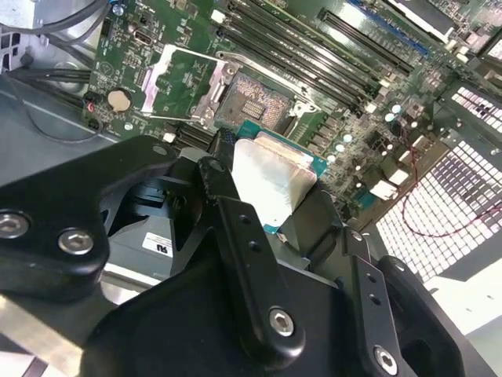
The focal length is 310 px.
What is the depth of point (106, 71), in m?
0.274
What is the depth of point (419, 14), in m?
0.182
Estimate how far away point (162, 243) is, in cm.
24.6
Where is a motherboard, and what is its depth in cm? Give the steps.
Location: (346, 78)
Endpoints: (85, 113), (434, 113)
Size in the image = 434 - 85 = 349 px
Physical size ≈ 33.2 cm
Depth = focal length × physical size / size in the image = 310 × 33.2 / 349 = 29.5 cm
